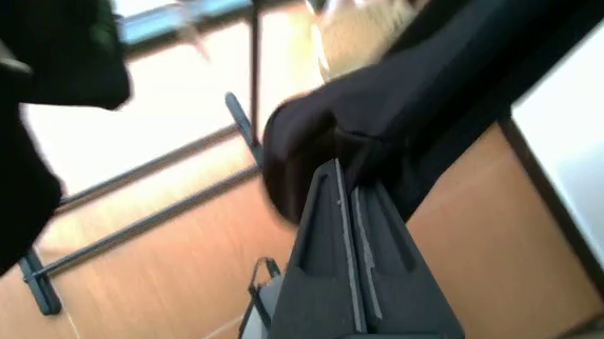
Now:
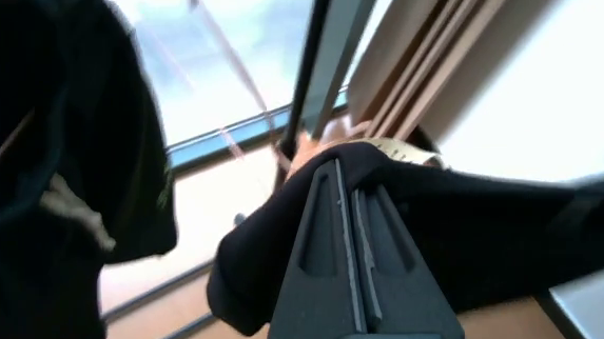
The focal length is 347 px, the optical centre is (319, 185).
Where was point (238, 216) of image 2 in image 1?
[229, 98]
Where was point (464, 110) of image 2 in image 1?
out of view
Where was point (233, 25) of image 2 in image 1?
out of view
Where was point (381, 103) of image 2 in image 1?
out of view
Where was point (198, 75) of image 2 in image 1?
out of view
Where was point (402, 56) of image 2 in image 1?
out of view
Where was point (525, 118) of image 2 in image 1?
out of view
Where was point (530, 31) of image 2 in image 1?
out of view
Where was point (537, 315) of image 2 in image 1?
[539, 213]
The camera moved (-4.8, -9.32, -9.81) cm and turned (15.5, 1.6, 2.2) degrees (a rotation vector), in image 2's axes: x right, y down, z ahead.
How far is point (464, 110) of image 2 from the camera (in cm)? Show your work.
Match in image 1: out of view, so can't triangulate
Depth by eye ≈ 143.9 cm
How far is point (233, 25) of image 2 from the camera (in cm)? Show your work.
Match in image 1: out of view, so can't triangulate
Depth by eye ≈ 116.4 cm
